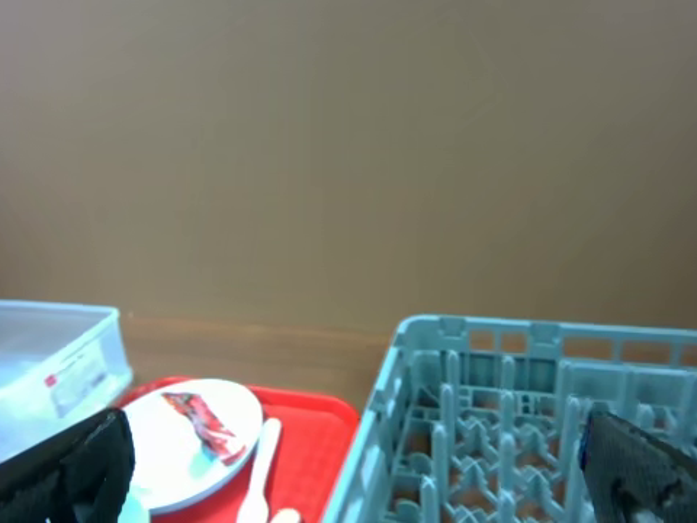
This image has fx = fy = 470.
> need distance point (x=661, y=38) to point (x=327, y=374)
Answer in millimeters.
516 millimeters
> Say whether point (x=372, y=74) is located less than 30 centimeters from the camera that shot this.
no
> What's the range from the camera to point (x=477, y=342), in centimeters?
51.2 centimeters
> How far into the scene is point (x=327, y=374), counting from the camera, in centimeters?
60.6 centimeters
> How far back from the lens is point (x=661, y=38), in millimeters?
449 millimeters
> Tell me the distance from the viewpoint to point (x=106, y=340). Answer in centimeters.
57.8 centimeters
